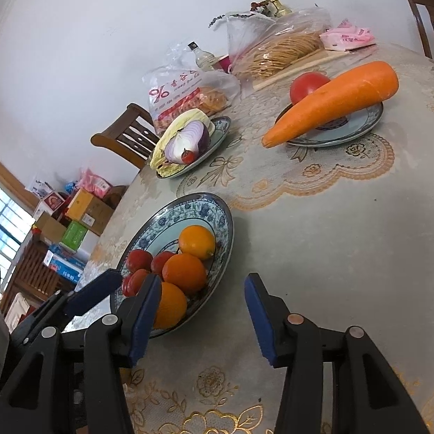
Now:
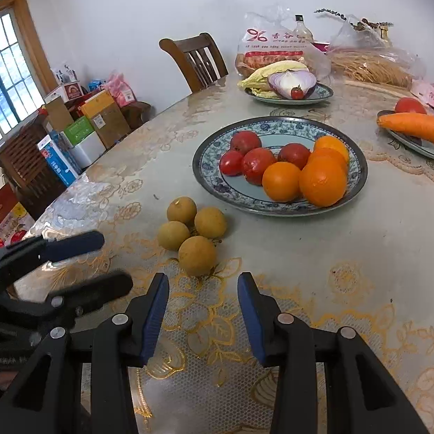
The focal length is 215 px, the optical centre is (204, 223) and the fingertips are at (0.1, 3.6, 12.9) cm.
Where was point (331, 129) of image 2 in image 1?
[211, 196]
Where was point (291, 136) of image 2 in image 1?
[182, 221]
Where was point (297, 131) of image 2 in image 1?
[187, 212]
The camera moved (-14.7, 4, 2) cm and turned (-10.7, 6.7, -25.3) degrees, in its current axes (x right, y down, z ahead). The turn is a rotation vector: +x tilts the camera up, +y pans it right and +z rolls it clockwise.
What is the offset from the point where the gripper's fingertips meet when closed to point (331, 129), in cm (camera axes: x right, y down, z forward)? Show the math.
Match in image 1: (211, 196)
Lens distortion: too large to triangulate
Estimated depth ≈ 20.3 cm
Right of the camera ≈ 14.9 cm
Down from the camera ≈ -11.0 cm
Offset = (right, down, depth) - fingertips = (14.9, -11.0, 20.3) - (0.1, 3.6, 12.9) = (14.8, -14.6, 7.4) cm
Would closing now pinch that exact spot? no
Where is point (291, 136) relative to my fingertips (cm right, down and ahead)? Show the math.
Match in image 1: (182, 221)
Lens distortion: too large to triangulate
Estimated depth ≈ 23.1 cm
Right of the camera ≈ 10.5 cm
Down from the camera ≈ -10.6 cm
Offset = (right, down, depth) - fingertips = (10.5, -10.6, 23.1) - (0.1, 3.6, 12.9) = (10.4, -14.2, 10.2) cm
Would closing now pinch that exact spot? no
